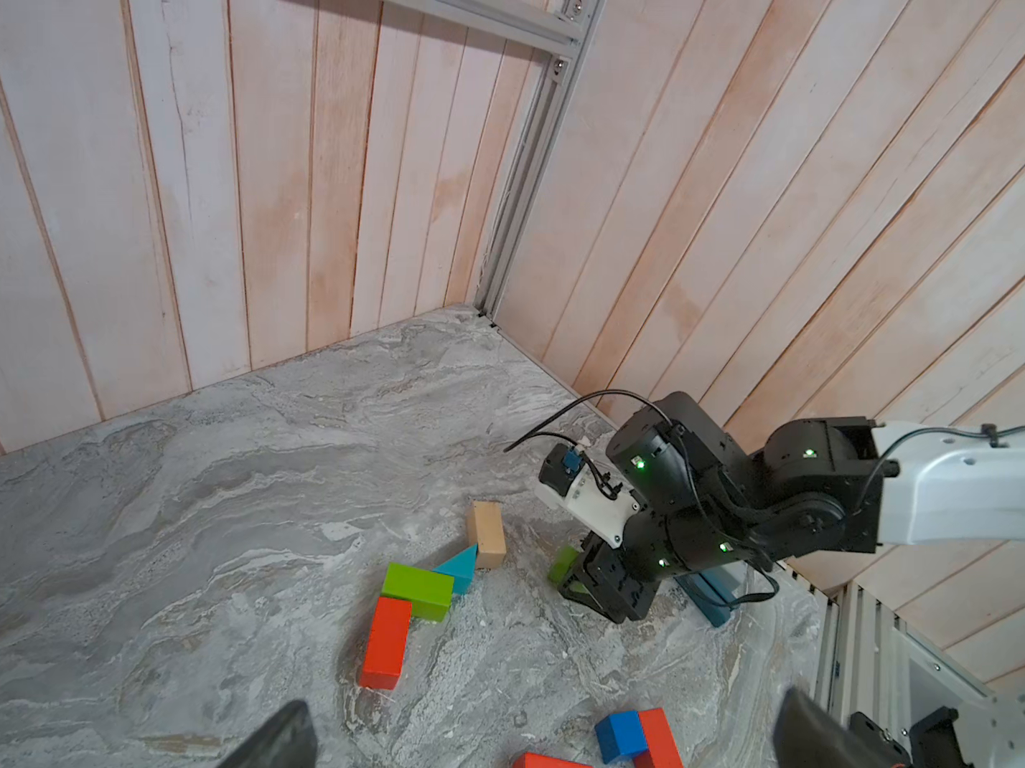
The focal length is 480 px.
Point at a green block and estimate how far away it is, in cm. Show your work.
Location: (420, 586)
Edge pixels: (384, 585), (451, 599)
Apparent span = √((451 − 384)² + (599 − 585)²) = 68 px
Actual span ≈ 5.8 cm
Depth = focal length × actual span ÷ apparent span = 480 × 5.8 ÷ 68 = 40.9 cm
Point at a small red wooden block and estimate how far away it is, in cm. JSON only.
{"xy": [382, 667], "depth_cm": 37.3}
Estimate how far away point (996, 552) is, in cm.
62.4
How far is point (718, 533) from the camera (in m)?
0.352
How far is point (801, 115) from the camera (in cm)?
55.6
